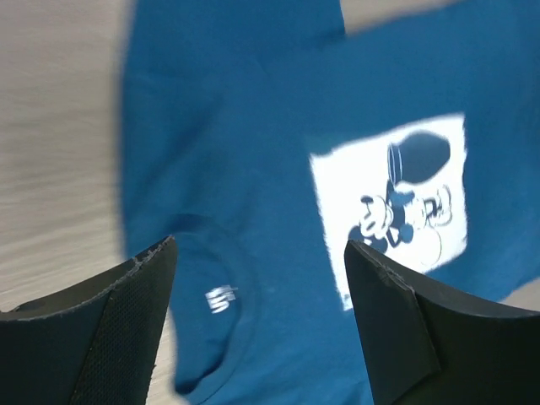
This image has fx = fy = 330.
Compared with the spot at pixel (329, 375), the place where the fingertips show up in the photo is higher.
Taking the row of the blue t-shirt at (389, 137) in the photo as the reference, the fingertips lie below it.
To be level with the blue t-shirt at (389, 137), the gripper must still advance 20cm.
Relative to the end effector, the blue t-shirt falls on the right.
